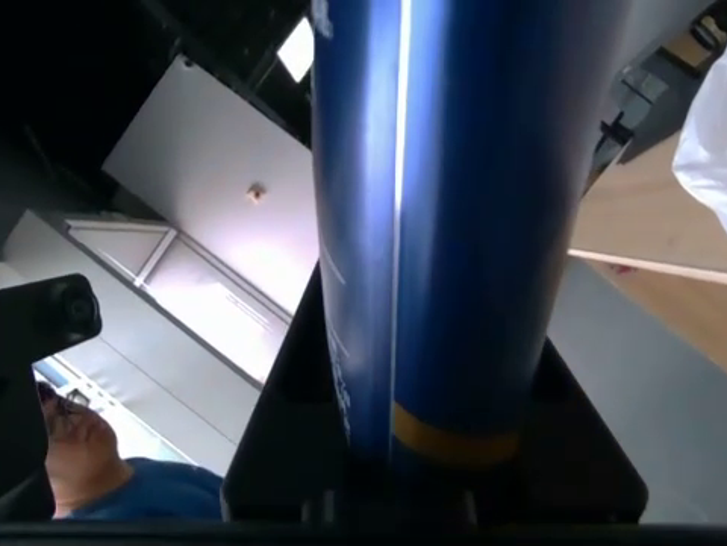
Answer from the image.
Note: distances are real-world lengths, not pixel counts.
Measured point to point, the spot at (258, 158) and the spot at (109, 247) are 0.98 metres apart.
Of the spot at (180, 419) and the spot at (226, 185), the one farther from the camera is the spot at (226, 185).
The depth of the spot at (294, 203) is 3.00 metres.
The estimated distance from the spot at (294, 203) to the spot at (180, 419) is 1.38 metres.
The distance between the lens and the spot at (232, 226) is 3.02 metres.
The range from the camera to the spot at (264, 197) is 3.00 metres.
